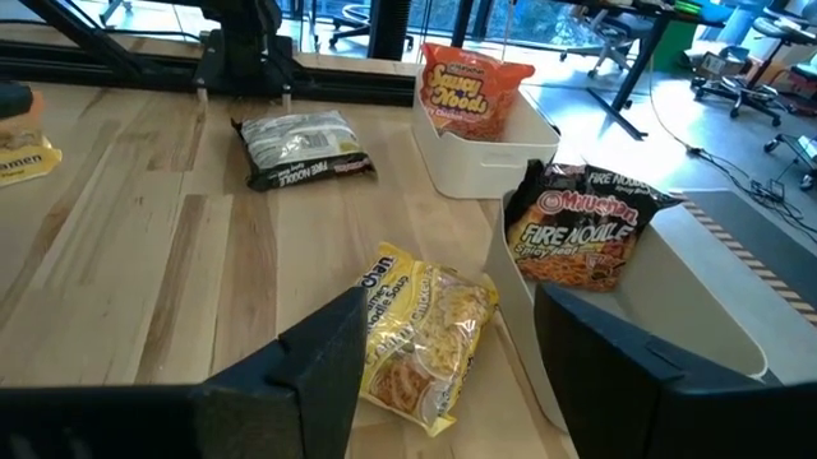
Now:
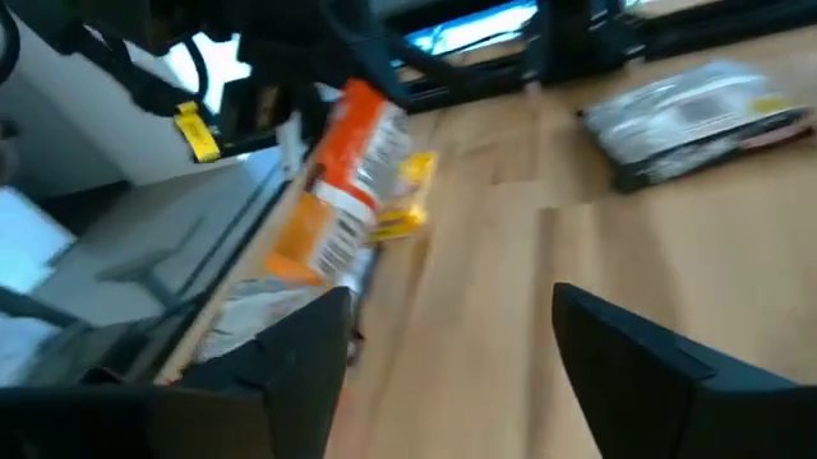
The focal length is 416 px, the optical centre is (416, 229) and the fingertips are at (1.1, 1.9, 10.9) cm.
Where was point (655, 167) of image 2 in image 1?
[281, 174]
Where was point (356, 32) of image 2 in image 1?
out of view
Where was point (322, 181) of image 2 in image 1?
out of view
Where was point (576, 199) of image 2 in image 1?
[220, 191]
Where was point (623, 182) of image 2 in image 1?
[257, 182]
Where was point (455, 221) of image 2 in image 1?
[102, 195]
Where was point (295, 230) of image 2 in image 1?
out of view
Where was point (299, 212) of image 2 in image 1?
out of view
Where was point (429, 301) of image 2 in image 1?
[61, 263]
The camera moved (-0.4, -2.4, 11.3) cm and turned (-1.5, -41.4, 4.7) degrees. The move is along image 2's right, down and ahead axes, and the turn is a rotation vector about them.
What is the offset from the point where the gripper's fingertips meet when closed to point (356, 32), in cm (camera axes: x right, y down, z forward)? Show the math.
In image 1: out of view, so can't triangulate
Depth by eye ~ 21.5 cm
Right of the camera = (x - centre x) * depth / focal length = (356 - 416) * 21.5 / 416 = -3.1 cm
Down from the camera = (y - centre y) * depth / focal length = (32 - 229) * 21.5 / 416 = -10.2 cm
From the fingertips = (right, down, depth) - fingertips = (-3.1, -10.2, 21.5) - (1.1, 1.9, 10.9) = (-4.2, -12.1, 10.6) cm
Between the fingers? no
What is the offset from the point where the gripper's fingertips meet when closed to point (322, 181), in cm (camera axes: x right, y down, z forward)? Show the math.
In image 1: out of view, so can't triangulate
Depth by eye ~ 19.7 cm
Right of the camera = (x - centre x) * depth / focal length = (322 - 416) * 19.7 / 416 = -4.5 cm
Down from the camera = (y - centre y) * depth / focal length = (181 - 229) * 19.7 / 416 = -2.3 cm
From the fingertips = (right, down, depth) - fingertips = (-4.5, -2.3, 19.7) - (1.1, 1.9, 10.9) = (-5.6, -4.2, 8.8) cm
Between the fingers? no
